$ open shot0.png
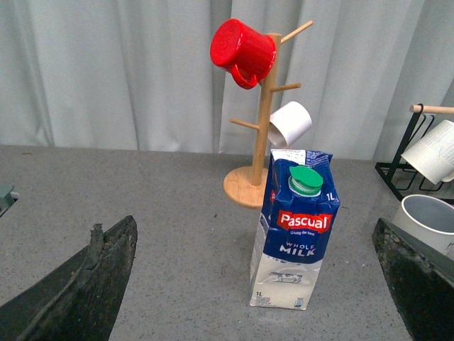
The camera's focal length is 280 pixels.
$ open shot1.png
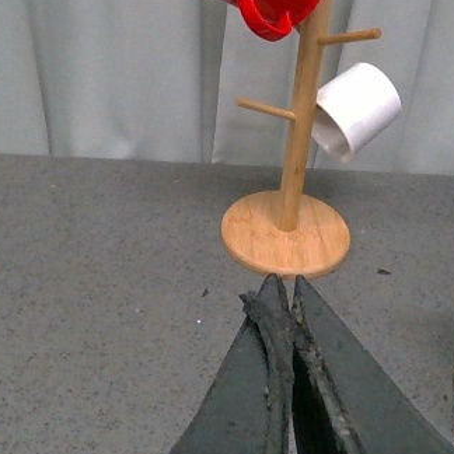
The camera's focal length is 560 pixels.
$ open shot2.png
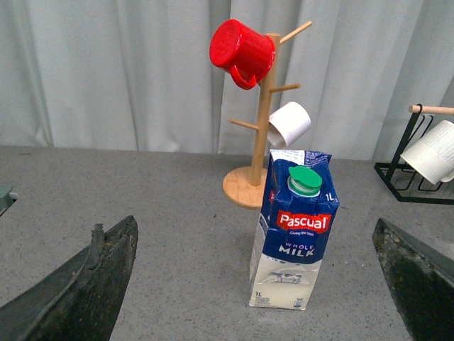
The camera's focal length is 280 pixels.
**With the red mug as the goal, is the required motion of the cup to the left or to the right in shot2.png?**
Left

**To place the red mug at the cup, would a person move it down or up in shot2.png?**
Down

